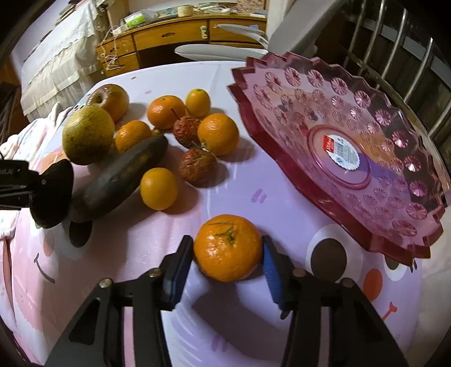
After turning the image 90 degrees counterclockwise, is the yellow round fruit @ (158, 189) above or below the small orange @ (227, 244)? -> below
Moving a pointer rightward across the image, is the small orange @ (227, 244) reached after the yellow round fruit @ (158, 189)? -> yes
